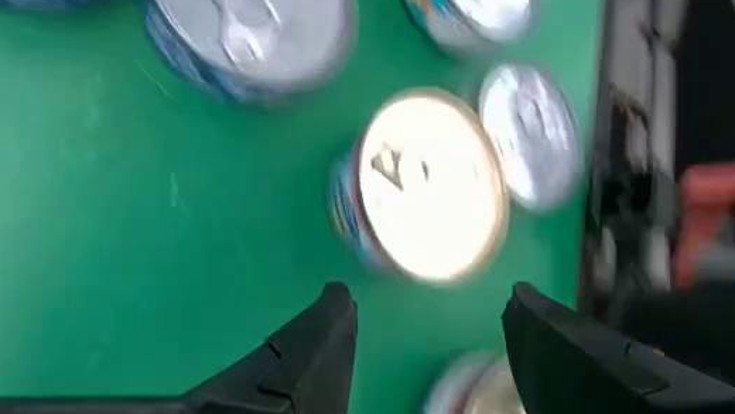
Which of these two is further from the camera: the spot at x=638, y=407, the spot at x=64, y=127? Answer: The spot at x=64, y=127 is further away.
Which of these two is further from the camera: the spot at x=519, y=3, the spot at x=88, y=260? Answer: The spot at x=519, y=3 is further away.
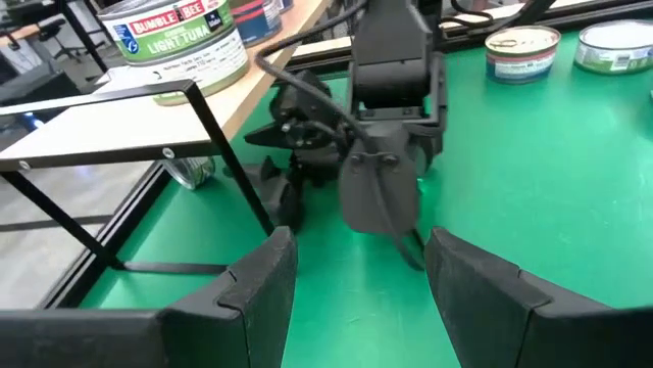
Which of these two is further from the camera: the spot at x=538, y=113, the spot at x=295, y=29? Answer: The spot at x=538, y=113 is further away.
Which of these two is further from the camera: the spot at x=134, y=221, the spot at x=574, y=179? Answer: The spot at x=134, y=221 is further away.
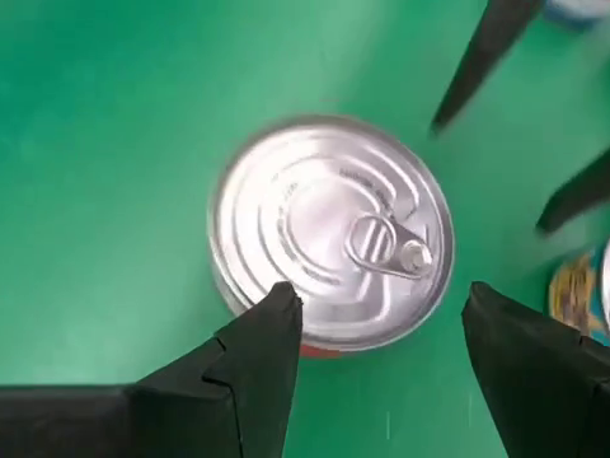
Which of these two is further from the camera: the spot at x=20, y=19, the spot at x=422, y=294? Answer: The spot at x=20, y=19 is further away.
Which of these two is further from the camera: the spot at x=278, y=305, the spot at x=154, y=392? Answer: The spot at x=278, y=305 is further away.
